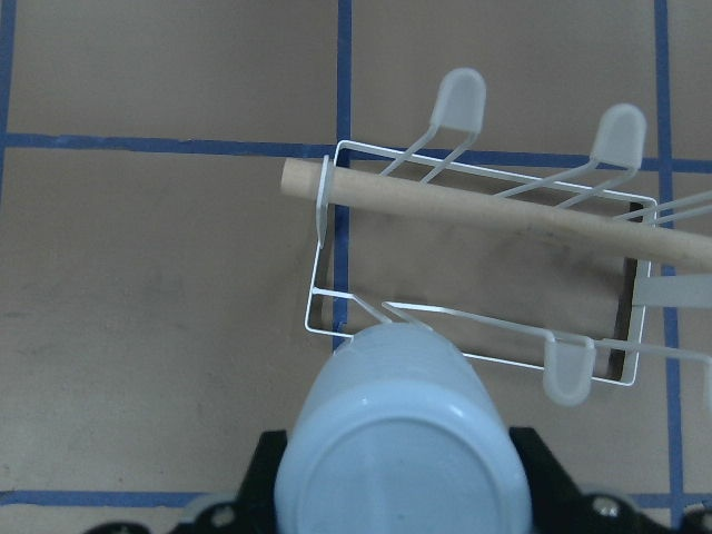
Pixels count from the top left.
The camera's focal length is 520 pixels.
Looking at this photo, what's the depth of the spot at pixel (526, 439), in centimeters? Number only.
14.2
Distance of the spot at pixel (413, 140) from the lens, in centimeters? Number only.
36.4
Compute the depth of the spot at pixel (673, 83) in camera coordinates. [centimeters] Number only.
37.5
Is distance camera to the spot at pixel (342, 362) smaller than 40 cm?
Yes
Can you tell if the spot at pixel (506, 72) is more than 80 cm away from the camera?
No
